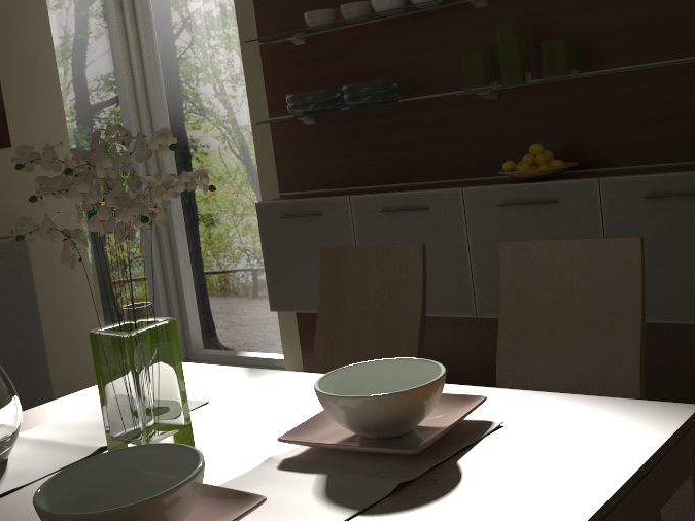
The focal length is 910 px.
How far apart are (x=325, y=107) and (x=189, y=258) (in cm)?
181

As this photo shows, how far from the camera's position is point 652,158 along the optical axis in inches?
145

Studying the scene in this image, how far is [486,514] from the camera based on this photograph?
125 centimetres

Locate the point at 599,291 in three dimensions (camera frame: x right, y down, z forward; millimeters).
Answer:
(580, 72, 2086)

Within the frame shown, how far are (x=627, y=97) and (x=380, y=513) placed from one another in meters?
2.83

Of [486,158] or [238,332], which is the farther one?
[238,332]

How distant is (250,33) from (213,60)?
0.46m

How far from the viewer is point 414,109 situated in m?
4.35

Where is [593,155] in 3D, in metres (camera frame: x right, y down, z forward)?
(1.05, -0.44, 3.84)

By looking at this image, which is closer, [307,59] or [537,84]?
[537,84]

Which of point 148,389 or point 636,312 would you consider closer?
point 148,389

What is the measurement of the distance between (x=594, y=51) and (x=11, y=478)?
2.93 m

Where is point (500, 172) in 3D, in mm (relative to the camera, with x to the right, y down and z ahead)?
(638, -366, 3773)

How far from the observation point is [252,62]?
4.99 meters

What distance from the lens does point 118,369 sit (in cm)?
159

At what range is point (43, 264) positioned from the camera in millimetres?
5091

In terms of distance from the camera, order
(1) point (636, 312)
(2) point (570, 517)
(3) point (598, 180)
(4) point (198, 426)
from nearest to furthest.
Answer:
1. (2) point (570, 517)
2. (4) point (198, 426)
3. (1) point (636, 312)
4. (3) point (598, 180)

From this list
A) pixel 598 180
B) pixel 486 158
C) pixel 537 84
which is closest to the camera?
pixel 598 180

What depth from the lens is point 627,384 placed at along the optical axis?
6.62ft

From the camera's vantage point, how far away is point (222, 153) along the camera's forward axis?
543 centimetres

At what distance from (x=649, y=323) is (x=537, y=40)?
130 cm

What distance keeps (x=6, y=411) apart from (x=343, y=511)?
2.45 ft

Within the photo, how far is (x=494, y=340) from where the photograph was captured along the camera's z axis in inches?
170
